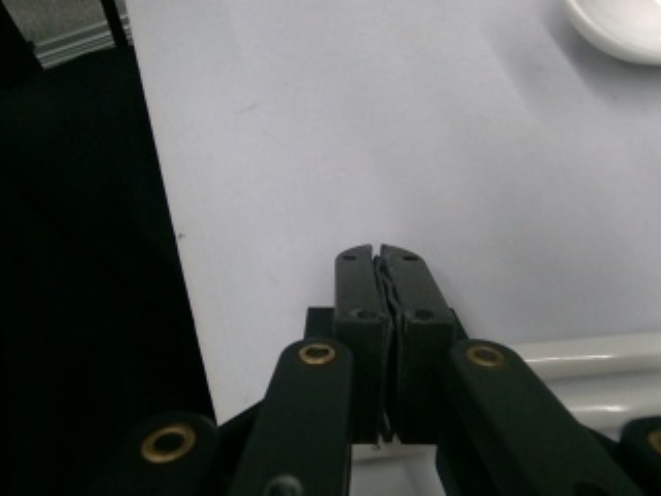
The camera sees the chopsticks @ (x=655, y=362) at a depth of 10.0 cm.
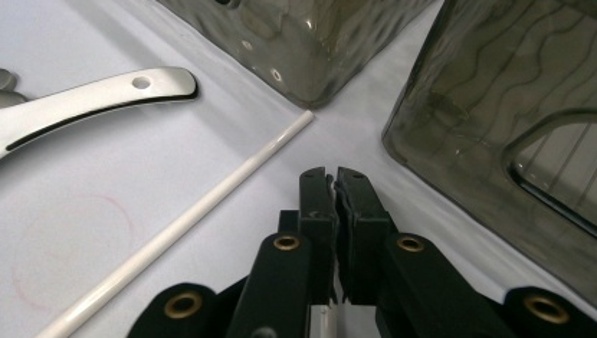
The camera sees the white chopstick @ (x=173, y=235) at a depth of 10.7 cm.
